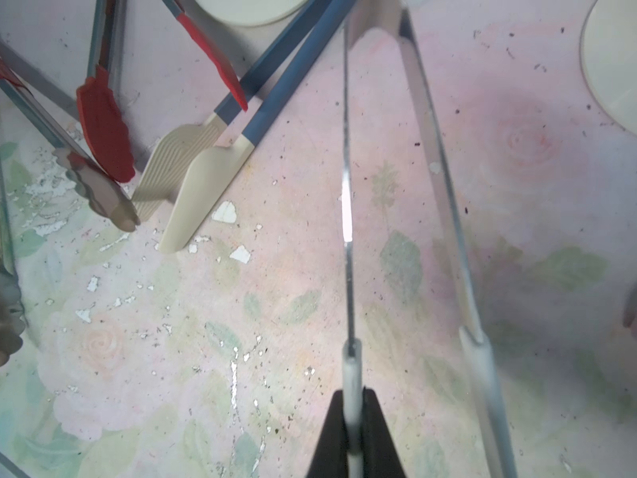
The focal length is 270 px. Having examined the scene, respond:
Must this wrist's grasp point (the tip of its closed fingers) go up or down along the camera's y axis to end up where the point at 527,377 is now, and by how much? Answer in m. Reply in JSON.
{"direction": "down", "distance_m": 0.037}

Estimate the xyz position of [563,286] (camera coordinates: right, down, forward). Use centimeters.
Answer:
(17.6, 3.2, 17.3)

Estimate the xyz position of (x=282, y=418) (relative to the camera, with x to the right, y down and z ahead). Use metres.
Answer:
(-0.026, 0.126, 0.202)

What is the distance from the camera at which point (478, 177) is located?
195 mm

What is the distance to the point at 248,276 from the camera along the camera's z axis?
223 millimetres

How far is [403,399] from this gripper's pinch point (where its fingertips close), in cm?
11.9

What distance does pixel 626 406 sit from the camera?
15.5 cm

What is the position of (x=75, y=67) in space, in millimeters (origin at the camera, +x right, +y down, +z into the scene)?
(-226, -150, 286)

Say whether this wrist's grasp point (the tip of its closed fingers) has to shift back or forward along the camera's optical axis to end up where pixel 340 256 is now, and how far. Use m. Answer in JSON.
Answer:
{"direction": "forward", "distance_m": 0.116}

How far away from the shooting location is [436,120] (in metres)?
0.207

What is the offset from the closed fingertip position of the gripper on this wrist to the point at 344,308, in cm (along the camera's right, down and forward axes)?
(1.0, -0.4, 11.0)

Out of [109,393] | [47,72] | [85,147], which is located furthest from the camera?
[47,72]

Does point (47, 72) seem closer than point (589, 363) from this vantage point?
No

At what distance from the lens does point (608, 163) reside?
0.177 metres

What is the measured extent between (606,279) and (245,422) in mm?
282

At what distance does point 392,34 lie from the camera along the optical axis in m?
0.225

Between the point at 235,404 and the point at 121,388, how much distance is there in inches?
3.86

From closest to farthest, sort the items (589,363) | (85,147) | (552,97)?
(589,363) → (552,97) → (85,147)

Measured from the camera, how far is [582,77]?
188mm

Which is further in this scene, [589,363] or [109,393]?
[109,393]

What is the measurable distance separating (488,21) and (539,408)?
0.278 metres

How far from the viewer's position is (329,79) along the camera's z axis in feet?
0.758

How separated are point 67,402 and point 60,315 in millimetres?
67

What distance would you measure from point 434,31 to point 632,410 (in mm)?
298

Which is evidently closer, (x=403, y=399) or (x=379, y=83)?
(x=403, y=399)

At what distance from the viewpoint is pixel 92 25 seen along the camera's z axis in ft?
0.857

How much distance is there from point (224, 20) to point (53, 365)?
0.311 meters
